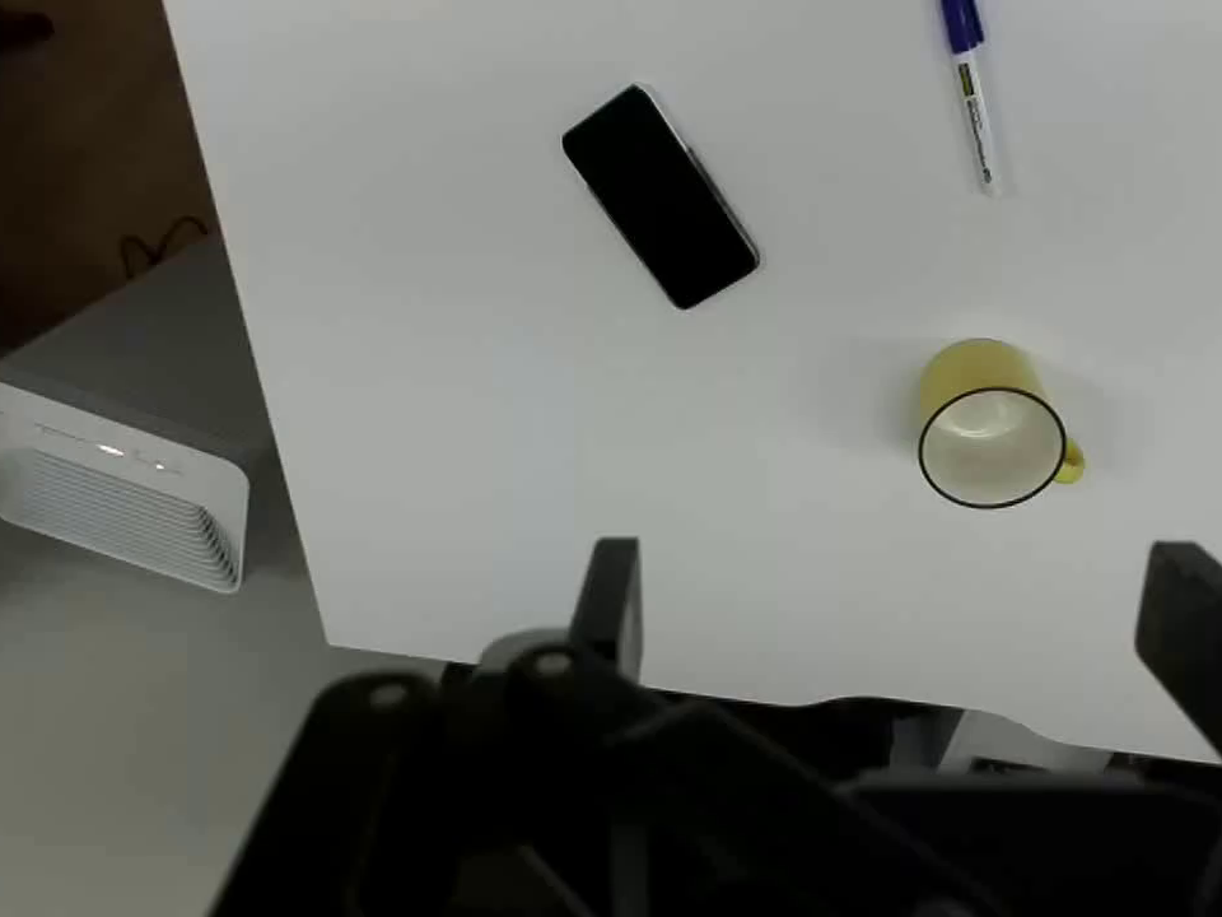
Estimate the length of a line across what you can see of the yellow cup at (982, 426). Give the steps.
Physical span: about 12.1 cm
Endpoints: (939, 352), (1024, 500)
Span in pixels = sqrt((1024 - 939)^2 + (500 - 352)^2) = 171 px
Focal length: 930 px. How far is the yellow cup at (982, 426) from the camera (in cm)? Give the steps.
Distance from the camera = focal length * physical span / span in pixels = 930 * 12.1 / 171 = 65.8 cm
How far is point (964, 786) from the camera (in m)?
0.097
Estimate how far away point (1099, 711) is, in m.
0.865
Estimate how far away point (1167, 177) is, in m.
0.600
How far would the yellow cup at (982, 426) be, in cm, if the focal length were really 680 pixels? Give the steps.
Distance from the camera = focal length * physical span / span in pixels = 680 * 12.1 / 171 = 48.1 cm
